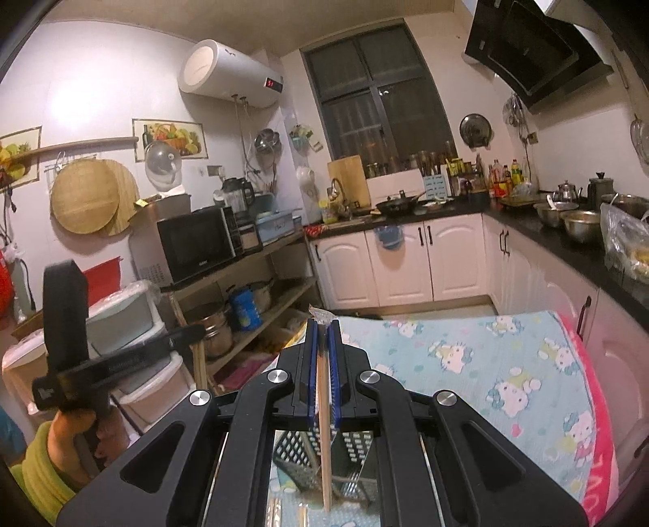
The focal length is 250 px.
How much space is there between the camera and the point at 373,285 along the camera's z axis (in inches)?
70.31

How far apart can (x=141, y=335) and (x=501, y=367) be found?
1084mm

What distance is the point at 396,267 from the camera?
66.12 inches

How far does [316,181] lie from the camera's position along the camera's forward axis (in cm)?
222.6

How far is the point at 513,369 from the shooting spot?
1.188 feet

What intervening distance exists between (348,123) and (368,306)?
171.5 cm

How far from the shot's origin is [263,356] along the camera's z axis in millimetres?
1193

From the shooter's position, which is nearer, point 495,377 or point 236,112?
point 495,377

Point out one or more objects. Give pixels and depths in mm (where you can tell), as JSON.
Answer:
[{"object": "tablecloth", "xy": [466, 365], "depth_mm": 436}, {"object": "dark mesh basket", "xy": [300, 458]}]

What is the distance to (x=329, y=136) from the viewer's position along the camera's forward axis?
214.9cm

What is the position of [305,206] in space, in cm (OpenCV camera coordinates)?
(-14.4, -51.1, 207.1)

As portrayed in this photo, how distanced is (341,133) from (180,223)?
73.64 inches

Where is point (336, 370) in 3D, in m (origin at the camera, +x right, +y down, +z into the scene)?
(0.005, 0.037, 0.084)

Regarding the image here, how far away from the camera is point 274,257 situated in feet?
6.511

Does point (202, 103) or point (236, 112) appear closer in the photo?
point (202, 103)

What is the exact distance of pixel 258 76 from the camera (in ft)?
4.626

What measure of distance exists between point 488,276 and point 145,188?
2.153m

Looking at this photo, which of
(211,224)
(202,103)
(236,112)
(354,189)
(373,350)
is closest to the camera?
(373,350)
